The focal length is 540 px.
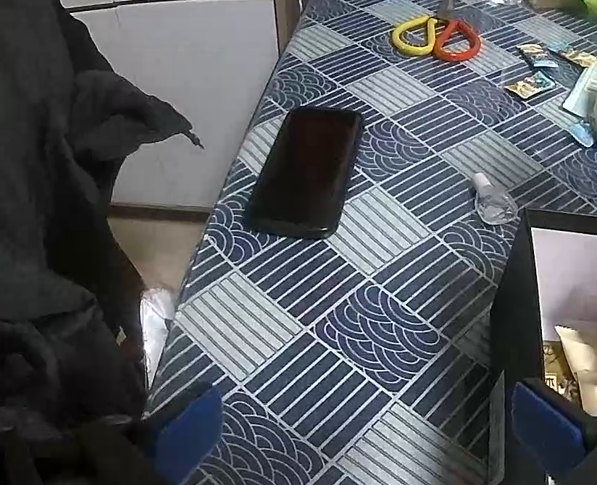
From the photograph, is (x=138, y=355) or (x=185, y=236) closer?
(x=138, y=355)

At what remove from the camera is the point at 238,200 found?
48.0 cm

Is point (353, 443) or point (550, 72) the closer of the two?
point (353, 443)

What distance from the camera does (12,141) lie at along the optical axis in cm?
40.1

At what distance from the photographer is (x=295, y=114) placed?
533 millimetres

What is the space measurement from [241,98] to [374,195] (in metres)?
0.66

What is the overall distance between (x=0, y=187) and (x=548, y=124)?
1.734ft

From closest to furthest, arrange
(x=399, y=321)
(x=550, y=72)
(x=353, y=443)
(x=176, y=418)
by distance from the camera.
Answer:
(x=176, y=418)
(x=353, y=443)
(x=399, y=321)
(x=550, y=72)

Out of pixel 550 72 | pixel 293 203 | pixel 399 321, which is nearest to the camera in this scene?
pixel 399 321

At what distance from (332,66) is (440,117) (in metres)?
0.15

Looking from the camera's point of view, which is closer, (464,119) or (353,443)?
(353,443)

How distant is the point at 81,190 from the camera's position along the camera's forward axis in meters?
0.44

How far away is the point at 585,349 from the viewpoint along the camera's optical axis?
29.7cm

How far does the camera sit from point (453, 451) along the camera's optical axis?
1.053 ft

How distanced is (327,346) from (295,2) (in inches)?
29.48

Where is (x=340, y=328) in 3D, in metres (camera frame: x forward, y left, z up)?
(0.388, -0.030, -0.062)

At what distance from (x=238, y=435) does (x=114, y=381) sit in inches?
6.88

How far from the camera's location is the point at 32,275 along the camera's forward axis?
0.41 meters

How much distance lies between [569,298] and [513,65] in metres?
0.37

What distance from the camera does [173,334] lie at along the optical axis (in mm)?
398

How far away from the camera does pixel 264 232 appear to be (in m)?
0.45

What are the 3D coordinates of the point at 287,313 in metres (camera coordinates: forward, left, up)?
(0.401, 0.008, -0.052)

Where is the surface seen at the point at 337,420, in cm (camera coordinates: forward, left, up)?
(34.3, -2.4, -11.8)
